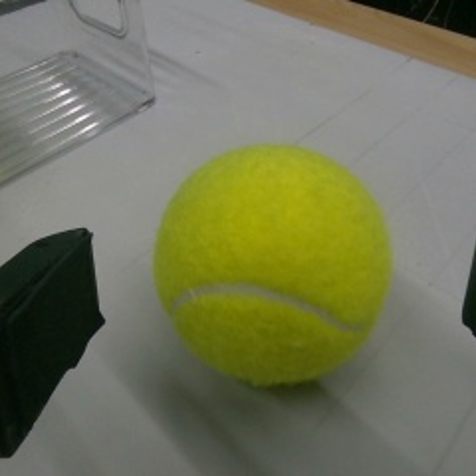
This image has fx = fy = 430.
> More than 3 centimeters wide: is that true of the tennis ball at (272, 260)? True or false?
True
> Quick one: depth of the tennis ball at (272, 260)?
The depth is 9.5 centimeters.
